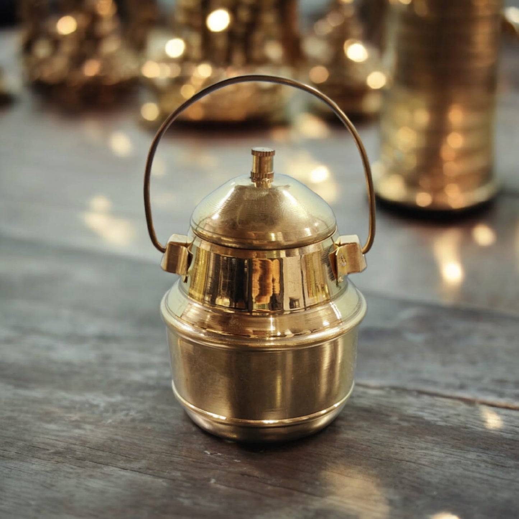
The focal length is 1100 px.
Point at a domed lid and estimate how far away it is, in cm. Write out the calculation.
Pixel: (263, 211)
Edge pixels: (194, 210), (332, 211)
Size in the image = √((332 - 194)² + (211 - 210)²) = 138 px
Actual size ≈ 4.8 cm
Depth = focal length × actual size / size in the image = 1100 × 4.8 / 138 = 38.3 cm
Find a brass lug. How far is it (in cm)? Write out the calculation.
Pixel: (347, 256)
Edge pixels: (340, 282), (352, 234)
Size in the image = √((352 - 340)² + (282 - 234)²) = 49 px
Actual size ≈ 1.8 cm
Depth = focal length × actual size / size in the image = 1100 × 1.8 / 49 = 40.4 cm
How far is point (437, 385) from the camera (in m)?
0.446
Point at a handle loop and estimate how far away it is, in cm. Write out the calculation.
Pixel: (265, 80)
Edge pixels: (150, 146), (360, 141)
Size in the image = √((360 - 150)² + (146 - 141)²) = 210 px
Actual size ≈ 7.4 cm
Depth = focal length × actual size / size in the image = 1100 × 7.4 / 210 = 38.8 cm
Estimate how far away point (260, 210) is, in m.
0.381
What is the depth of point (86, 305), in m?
0.520
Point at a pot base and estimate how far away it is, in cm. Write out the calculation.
Pixel: (262, 425)
Edge pixels: (191, 419), (330, 422)
Size in the image = √((330 - 191)² + (422 - 419)²) = 139 px
Actual size ≈ 5.0 cm
Depth = focal length × actual size / size in the image = 1100 × 5.0 / 139 = 39.6 cm
